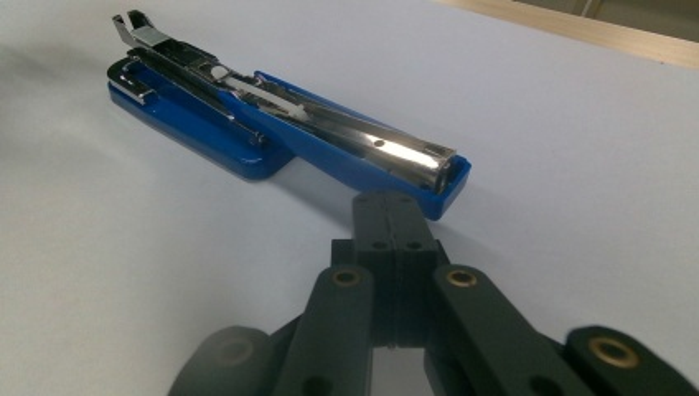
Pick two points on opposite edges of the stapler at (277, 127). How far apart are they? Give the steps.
Actual span ≈ 4.6 cm
Endpoints: (255, 179), (295, 86)
Span in pixels = √((295 - 255)² + (179 - 86)²) = 101 px
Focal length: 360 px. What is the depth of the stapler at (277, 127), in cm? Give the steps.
Distance from the camera = focal length · actual span / span in pixels = 360 · 4.6 / 101 = 16.4 cm
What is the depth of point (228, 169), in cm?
17.5
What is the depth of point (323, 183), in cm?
16.7
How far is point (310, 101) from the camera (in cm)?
15.6
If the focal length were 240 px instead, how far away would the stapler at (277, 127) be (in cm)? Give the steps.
Distance from the camera = focal length · actual span / span in pixels = 240 · 4.6 / 101 = 10.9 cm
